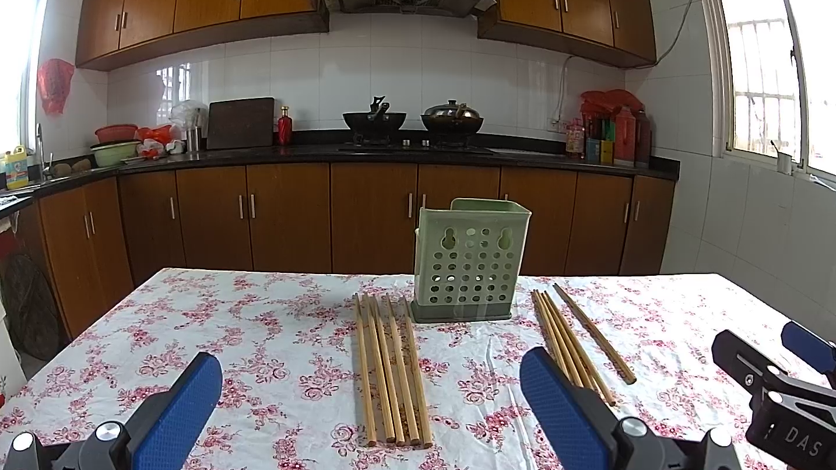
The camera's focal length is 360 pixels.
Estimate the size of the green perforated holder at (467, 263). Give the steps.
Physical size ~ 15.7 cm
Edges: (464, 321), (476, 199)
Apparent size = sqrt((476 - 464)**2 + (321 - 199)**2) = 123 px
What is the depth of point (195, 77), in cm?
189.4
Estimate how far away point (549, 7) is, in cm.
142.3
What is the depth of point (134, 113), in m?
1.946
